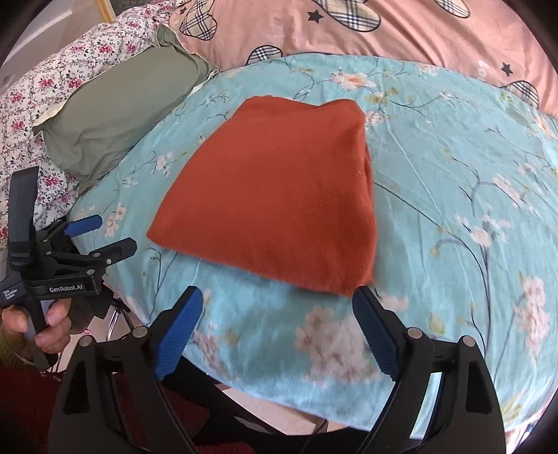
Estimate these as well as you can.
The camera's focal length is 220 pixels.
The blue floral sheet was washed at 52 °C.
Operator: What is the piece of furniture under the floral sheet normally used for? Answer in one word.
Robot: Sleeping
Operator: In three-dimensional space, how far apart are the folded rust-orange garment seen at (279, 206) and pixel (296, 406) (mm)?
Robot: ~173 mm
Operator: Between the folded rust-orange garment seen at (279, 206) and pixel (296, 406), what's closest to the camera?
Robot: Pixel (296, 406)
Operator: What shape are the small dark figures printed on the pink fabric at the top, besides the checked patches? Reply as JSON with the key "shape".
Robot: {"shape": "star"}
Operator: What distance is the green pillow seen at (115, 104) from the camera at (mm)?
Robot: ~395 mm
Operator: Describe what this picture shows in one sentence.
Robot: A folded rust-orange cloth lies on a bed with a light blue floral sheet, with black gripper fingers in the foreground and a hand holding a black device at the left.
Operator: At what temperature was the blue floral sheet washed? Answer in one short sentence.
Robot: It was washed at 52 °C.
